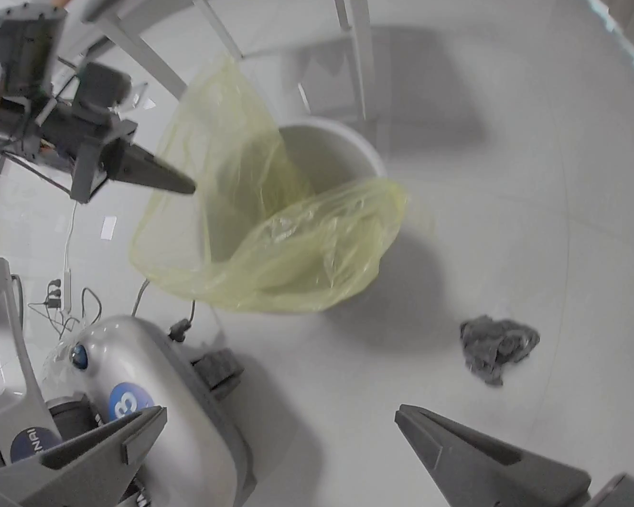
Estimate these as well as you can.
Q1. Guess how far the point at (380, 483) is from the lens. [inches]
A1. roughly 14.7 inches

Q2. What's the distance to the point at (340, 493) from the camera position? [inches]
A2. roughly 15.0 inches

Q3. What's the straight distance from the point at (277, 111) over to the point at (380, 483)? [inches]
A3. roughly 34.9 inches

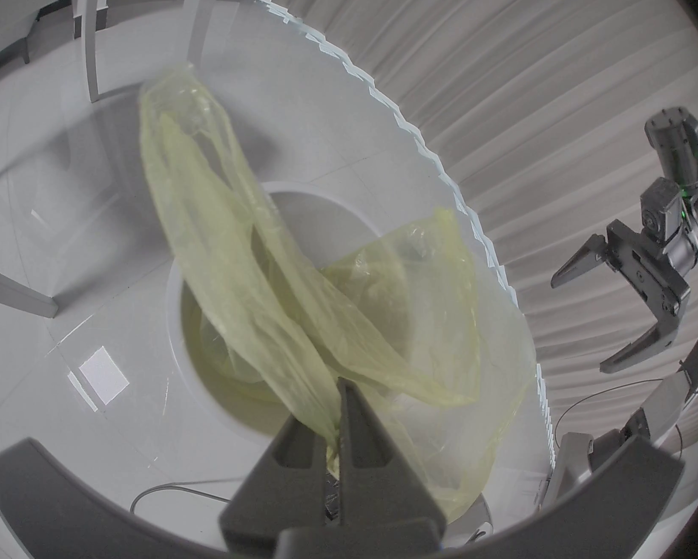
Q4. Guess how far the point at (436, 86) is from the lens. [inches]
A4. roughly 33.3 inches

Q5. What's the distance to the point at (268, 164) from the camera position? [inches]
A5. roughly 18.3 inches

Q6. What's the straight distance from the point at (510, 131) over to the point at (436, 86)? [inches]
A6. roughly 16.8 inches

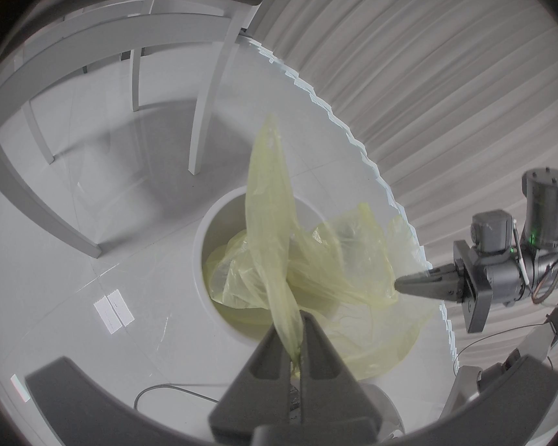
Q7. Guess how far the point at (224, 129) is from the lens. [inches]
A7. roughly 22.8 inches

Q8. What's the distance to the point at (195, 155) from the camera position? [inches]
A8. roughly 15.3 inches

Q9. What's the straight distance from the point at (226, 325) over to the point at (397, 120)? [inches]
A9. roughly 53.4 inches

